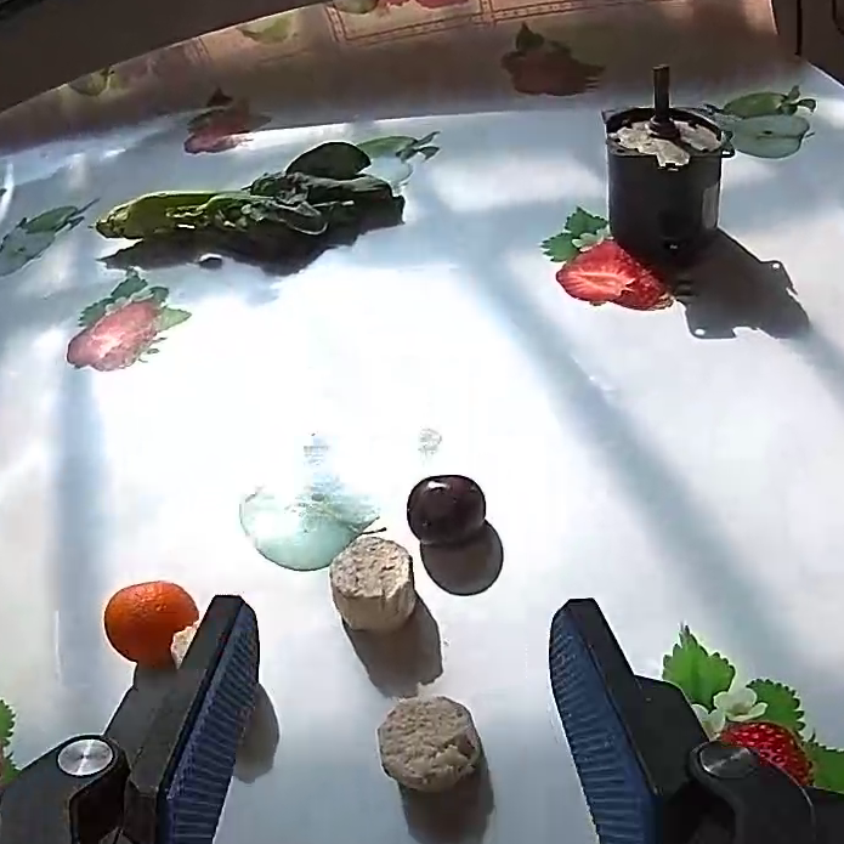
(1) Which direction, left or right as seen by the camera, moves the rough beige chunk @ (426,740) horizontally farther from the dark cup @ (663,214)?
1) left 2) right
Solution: 1
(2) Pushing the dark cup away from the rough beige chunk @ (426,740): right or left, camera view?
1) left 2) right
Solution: 2
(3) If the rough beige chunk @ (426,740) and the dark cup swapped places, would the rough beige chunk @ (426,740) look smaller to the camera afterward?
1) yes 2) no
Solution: 1
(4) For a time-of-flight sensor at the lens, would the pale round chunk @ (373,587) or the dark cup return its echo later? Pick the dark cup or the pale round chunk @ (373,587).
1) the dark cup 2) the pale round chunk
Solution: 1
